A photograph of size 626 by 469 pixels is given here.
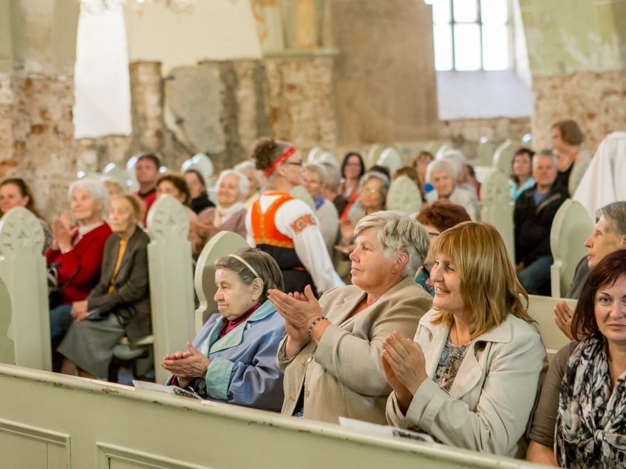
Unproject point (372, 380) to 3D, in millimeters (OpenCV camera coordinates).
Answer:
(193, 472, 3029)

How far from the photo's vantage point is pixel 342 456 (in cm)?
235

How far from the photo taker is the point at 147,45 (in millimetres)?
15327

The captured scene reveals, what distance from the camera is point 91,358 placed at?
5659 mm

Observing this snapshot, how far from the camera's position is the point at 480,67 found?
18.3 m

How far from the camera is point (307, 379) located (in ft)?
10.6

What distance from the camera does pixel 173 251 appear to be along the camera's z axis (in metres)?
5.72

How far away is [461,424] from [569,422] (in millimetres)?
294

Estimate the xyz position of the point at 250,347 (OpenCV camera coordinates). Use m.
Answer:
(-0.25, 0.45, 3.71)

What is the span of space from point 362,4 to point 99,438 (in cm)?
1281

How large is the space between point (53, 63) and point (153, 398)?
708cm

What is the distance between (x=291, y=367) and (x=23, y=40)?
651 centimetres

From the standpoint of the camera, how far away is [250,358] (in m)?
3.71

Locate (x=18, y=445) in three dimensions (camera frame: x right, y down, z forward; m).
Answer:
(-0.97, 0.70, 3.12)

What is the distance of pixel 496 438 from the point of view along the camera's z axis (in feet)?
8.79

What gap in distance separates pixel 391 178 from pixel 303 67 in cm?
483

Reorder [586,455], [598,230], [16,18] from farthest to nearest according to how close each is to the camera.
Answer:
1. [16,18]
2. [598,230]
3. [586,455]

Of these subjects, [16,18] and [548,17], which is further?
[548,17]

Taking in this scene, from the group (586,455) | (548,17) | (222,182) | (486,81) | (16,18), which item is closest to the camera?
(586,455)

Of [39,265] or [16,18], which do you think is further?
[16,18]

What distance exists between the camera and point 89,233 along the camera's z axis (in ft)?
20.2

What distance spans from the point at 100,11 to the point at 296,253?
10.1 meters
